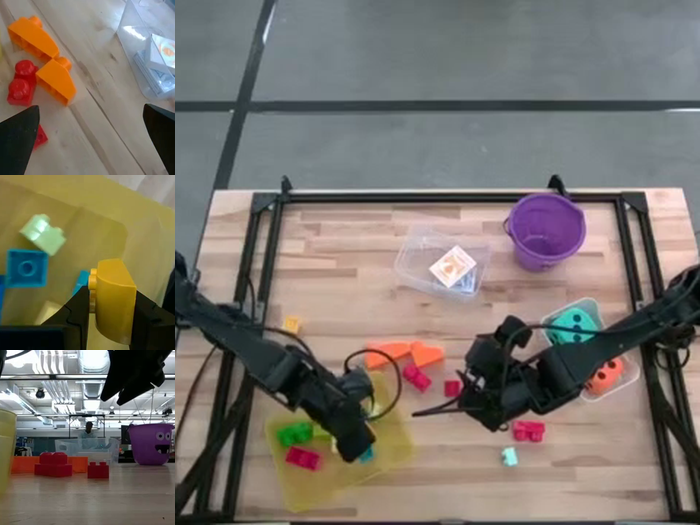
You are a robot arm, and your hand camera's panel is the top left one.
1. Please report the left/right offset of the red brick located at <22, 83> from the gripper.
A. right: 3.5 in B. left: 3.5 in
B. left: 3.5 in
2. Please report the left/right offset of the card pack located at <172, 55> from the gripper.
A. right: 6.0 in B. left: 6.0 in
A. right: 6.0 in
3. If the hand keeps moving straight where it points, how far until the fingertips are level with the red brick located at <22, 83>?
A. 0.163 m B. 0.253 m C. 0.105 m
C. 0.105 m
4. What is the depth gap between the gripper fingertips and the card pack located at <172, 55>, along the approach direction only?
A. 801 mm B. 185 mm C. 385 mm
B. 185 mm
